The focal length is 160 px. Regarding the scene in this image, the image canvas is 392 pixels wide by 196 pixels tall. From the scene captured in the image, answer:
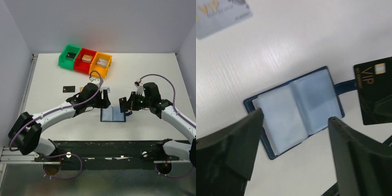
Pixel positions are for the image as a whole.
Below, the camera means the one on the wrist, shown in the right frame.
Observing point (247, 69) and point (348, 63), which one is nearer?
point (247, 69)

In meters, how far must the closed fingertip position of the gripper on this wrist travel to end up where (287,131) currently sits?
0.109

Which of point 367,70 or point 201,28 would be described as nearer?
point 367,70

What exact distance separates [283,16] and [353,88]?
172 mm

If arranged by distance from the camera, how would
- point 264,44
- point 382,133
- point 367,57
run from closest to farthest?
point 264,44, point 367,57, point 382,133

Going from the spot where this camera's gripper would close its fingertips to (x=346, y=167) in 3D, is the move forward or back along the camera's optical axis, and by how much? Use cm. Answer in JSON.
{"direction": "back", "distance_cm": 5.1}

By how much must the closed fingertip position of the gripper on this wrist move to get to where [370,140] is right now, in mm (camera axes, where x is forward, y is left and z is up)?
(-63, -42, -3)

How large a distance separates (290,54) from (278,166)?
0.184 metres

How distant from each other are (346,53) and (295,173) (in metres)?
0.243

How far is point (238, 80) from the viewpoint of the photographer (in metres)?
0.233

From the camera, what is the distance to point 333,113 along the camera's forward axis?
0.280m

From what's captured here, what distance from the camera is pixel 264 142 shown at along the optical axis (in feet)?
0.800

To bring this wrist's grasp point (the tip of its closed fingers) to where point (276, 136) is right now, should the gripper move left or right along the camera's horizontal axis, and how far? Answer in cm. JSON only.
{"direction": "left", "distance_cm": 2.8}

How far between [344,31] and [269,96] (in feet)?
0.646

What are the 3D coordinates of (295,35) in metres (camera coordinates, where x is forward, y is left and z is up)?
(0.266, -0.003, 0.104)

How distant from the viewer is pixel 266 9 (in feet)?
0.809

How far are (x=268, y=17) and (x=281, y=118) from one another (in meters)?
0.156

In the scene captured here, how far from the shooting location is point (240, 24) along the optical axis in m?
0.232

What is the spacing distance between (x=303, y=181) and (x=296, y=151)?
0.057 meters

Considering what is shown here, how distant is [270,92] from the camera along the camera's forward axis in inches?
9.49

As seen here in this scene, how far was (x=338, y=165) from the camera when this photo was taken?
119 mm

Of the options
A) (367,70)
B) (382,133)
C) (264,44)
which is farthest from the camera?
(382,133)

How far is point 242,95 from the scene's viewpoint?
23.5 cm

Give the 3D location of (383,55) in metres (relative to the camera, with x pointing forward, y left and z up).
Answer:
(0.354, -0.204, 0.098)

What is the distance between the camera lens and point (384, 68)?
16.1 centimetres

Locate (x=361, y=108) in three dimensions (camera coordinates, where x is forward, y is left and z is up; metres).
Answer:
(0.189, -0.081, -0.012)
